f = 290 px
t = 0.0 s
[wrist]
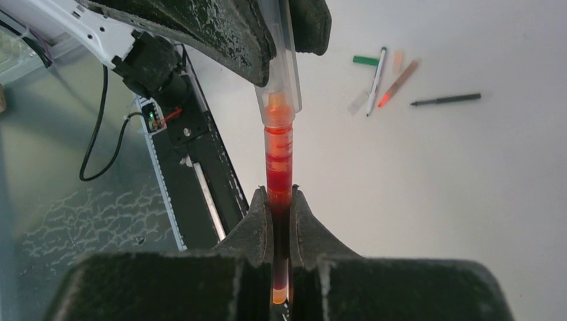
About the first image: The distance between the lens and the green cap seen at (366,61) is 0.499 m.
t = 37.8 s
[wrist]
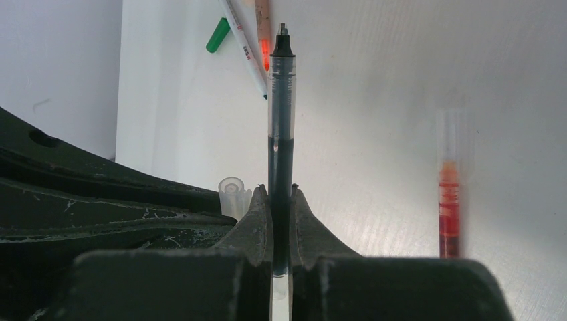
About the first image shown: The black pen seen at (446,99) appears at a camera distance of 0.454 m.
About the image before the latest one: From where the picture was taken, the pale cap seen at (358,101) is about 0.483 m away.
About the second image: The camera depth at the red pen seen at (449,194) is 0.152 m.
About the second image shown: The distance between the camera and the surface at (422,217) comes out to 0.168 m.
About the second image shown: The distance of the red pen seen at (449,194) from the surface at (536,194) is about 0.035 m.
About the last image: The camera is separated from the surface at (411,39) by 0.167 m.
